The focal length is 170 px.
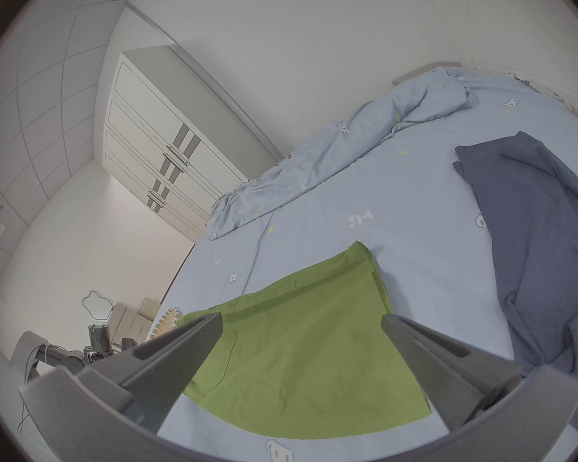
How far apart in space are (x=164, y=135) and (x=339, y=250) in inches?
61.81

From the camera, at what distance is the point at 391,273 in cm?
22.1

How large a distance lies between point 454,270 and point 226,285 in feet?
1.814

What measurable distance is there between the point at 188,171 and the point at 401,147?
5.080 feet

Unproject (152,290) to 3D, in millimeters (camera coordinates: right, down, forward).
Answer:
(-2396, 1026, 2543)

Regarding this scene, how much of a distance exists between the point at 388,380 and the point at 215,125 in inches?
61.71

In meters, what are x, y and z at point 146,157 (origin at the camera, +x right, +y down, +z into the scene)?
(-1.358, -0.691, 1.322)

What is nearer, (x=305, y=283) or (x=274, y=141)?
(x=305, y=283)

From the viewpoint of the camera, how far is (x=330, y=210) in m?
0.416

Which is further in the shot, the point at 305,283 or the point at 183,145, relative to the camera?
the point at 183,145

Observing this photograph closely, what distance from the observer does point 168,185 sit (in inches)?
60.84

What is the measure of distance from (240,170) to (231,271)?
93.2cm

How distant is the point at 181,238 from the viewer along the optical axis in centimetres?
243.8

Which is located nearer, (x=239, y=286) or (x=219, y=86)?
(x=239, y=286)

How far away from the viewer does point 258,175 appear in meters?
1.394

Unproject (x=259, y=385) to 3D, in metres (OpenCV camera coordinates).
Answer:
(-0.043, 0.212, 0.191)

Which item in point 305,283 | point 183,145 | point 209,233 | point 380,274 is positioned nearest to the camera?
point 380,274

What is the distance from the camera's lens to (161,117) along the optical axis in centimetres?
99.9

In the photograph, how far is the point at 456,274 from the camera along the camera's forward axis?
155 millimetres

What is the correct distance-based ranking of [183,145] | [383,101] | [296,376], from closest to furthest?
[296,376] → [383,101] → [183,145]

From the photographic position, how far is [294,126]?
138.8 centimetres

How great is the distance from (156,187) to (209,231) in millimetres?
1214

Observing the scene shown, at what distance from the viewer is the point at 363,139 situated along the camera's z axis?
18.54 inches
